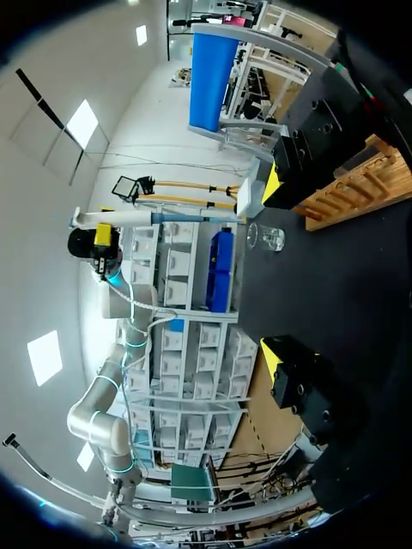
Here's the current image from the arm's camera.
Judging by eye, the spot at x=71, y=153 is 1.50 meters from the camera.
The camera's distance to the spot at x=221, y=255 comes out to 1.83 meters.
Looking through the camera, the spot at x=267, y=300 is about 0.49 meters away.
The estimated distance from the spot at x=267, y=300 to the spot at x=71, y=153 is 2.64 meters.
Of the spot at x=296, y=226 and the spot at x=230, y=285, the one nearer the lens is the spot at x=296, y=226.
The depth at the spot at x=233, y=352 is 2.01 meters.
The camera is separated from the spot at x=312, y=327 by 0.27 meters.
